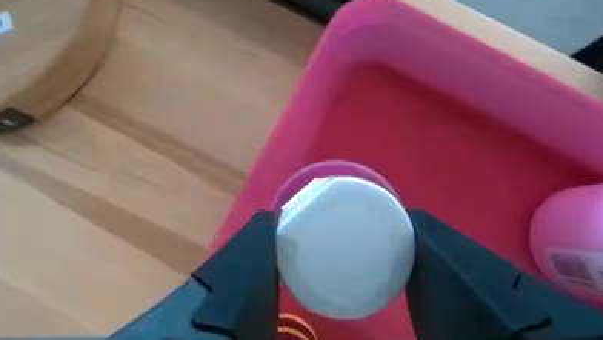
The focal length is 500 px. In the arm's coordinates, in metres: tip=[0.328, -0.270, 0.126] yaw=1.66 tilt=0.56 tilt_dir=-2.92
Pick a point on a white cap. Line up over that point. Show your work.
White cap: pixel (345, 236)
Where the gripper would land: (346, 226)
Error right in the image: about 0.000 m
Error up in the image: about -0.002 m
Image right, in the arm's axes = (cos(yaw), sin(yaw)) = (cos(1.66), sin(1.66)) = (-0.089, 0.996)
Image up, in the arm's axes = (-sin(yaw), cos(yaw)) = (-0.996, -0.089)
Move = error right * image right + error up * image up = 0.000 * (-0.089, 0.996) + (-0.002) * (-0.996, -0.089) = (0.002, 0.000) m
Goal = tip + move = (0.328, -0.270) + (0.002, 0.000) = (0.330, -0.270) m
Distance to move = sqrt(0.002^2 + 0.000^2) = 0.002 m
Lined up already (within 0.02 m)? 0.002 < 0.02, so yes
